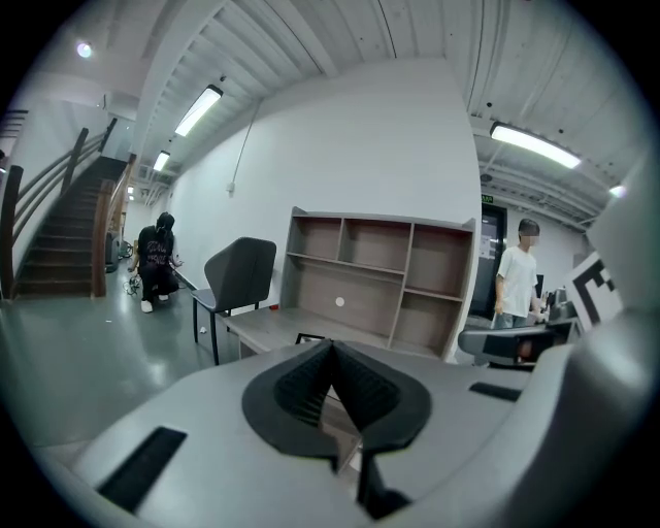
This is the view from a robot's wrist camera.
<question>Is pixel [416, 183] less than 30 cm out from the lens? Write 1 for yes and 0 for no.</question>
<answer>0</answer>
<question>Quick one: depth of pixel [360, 378]?</question>
<answer>Pixel [360, 378] sits about 7.4 cm away.</answer>
<question>How far into the scene is pixel [245, 170], counting from the camera?</question>
<answer>126.3 cm, roughly.</answer>
<question>Tell me the distance from the camera to pixel [463, 281].</question>
<answer>It's roughly 52.1 cm from the lens.</answer>
<question>how far between pixel [360, 378] and pixel [416, 183]</question>
<answer>88.0 cm</answer>
<question>depth from camera for pixel [199, 203]</question>
<answer>About 173.4 cm.</answer>
<question>Tell me: pixel [340, 354] or pixel [354, 164], which is nearer the camera?</question>
<answer>Closer: pixel [340, 354]</answer>
<question>What's the straight distance from pixel [354, 164] over to pixel [463, 281]?</question>
<answer>The distance is about 82.6 cm.</answer>
